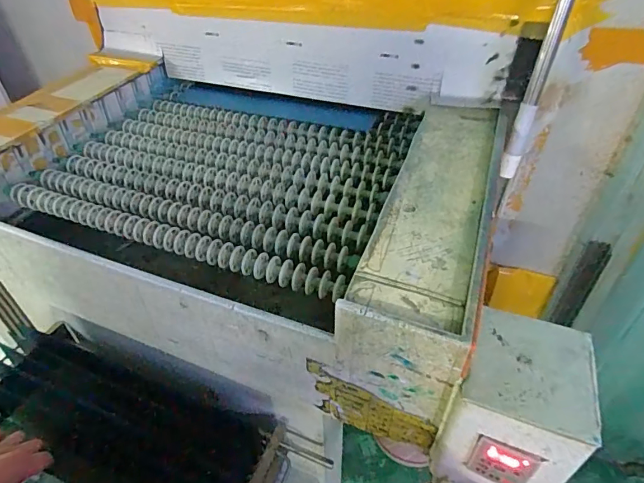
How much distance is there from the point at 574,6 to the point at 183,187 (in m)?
0.757

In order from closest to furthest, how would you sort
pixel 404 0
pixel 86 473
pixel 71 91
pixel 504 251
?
1. pixel 86 473
2. pixel 404 0
3. pixel 71 91
4. pixel 504 251

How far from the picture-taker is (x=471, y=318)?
0.463m

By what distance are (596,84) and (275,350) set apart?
752 mm

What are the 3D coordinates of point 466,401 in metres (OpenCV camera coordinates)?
(0.149, 0.164, 0.462)

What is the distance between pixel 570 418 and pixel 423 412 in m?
0.164

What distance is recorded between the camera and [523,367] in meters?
0.486

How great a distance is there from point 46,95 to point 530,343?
1089 millimetres

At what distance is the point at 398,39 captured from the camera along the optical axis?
860mm

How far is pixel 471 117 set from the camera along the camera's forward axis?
82.9 cm

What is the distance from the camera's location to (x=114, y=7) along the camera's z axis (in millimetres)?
1092

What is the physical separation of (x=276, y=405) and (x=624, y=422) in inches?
47.40

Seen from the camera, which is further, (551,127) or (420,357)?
(551,127)

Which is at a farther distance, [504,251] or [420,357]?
[504,251]

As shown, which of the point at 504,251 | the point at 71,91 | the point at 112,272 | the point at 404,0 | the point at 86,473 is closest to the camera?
the point at 112,272

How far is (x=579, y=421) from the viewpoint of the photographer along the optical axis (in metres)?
0.442

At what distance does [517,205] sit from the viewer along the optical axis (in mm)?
1021

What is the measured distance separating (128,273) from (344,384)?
1.143 ft

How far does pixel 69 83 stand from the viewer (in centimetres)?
99.7

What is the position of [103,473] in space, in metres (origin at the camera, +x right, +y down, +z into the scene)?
(-0.358, 0.376, 0.696)

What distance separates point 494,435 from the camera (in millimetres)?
484

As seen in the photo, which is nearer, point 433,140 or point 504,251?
point 433,140

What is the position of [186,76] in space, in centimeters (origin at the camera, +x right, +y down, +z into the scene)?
(-38.0, -46.1, 113.6)
